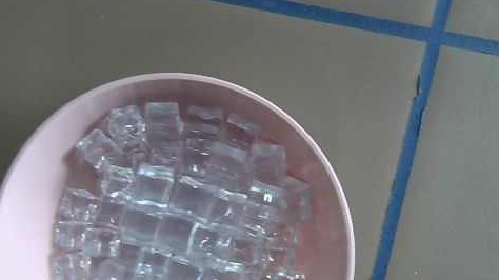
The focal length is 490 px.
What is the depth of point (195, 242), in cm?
31.2
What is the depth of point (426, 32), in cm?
34.7
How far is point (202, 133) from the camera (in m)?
0.313
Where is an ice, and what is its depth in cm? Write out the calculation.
Position in the image: (72, 267)
Edges: (52, 271), (89, 265)
Span in pixels = sqrt((89 - 52)**2 + (271 - 265)**2) = 37 px
Real span ~ 2.4 cm
Distance = focal length * real span / span in pixels = 490 * 2.4 / 37 = 31.8 cm
